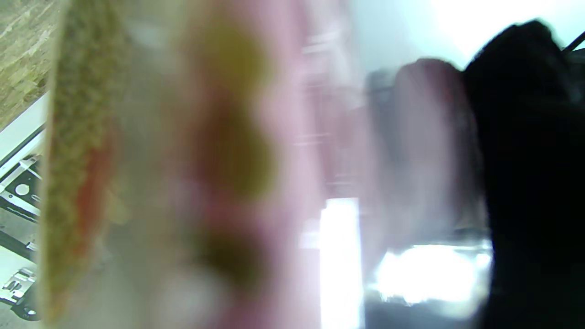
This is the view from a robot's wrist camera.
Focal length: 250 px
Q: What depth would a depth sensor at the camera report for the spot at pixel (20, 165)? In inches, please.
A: 18.6 in
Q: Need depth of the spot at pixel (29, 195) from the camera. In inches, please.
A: 19.0 in
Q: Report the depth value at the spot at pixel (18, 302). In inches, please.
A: 18.6 in
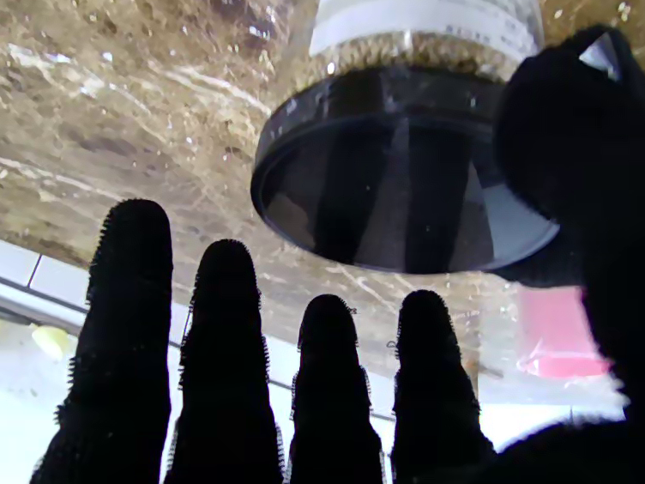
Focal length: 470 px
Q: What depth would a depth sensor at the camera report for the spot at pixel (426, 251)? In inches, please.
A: 5.4 in
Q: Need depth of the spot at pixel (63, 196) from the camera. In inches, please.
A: 14.9 in
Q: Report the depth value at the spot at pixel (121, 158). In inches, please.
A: 12.2 in
